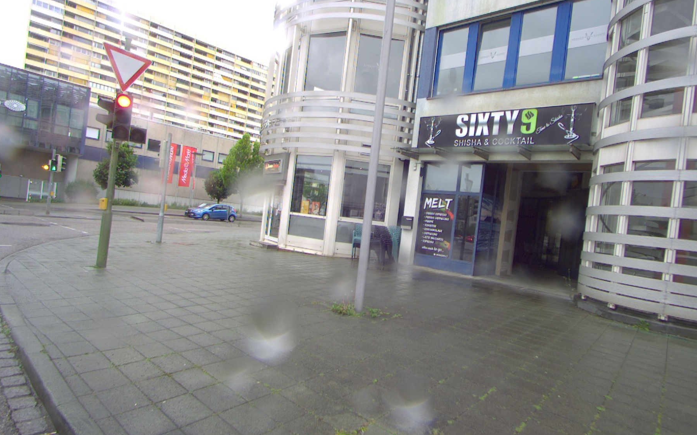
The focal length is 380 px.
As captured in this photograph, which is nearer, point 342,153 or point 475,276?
point 475,276

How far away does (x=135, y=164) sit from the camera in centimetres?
4665

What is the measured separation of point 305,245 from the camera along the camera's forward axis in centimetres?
1289

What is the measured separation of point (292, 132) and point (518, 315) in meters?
9.51

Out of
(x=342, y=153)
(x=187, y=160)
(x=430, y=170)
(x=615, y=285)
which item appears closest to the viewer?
(x=615, y=285)

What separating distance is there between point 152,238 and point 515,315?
11757 mm

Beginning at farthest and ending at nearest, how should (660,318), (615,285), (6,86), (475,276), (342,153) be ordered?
(6,86), (342,153), (475,276), (615,285), (660,318)

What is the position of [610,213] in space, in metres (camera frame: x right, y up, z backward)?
(4.74, 0.07, -6.86)

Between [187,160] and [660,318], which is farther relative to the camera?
[187,160]

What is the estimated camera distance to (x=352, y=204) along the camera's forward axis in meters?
12.5

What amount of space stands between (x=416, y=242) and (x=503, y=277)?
275cm

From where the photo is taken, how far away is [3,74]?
1459 inches

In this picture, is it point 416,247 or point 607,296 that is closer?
point 607,296

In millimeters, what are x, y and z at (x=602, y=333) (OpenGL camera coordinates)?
(3806, -1675, -5671)

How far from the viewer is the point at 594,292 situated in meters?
7.01

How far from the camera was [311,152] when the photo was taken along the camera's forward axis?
1293cm

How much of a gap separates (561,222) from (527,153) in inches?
356

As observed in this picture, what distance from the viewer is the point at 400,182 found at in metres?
12.6

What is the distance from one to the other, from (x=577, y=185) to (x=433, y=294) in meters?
9.52

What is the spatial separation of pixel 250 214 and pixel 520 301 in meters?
48.3

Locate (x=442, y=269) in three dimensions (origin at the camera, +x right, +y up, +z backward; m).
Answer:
(2.74, -1.44, -11.06)

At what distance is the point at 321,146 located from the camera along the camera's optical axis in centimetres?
1217

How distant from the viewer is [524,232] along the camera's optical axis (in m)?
24.5
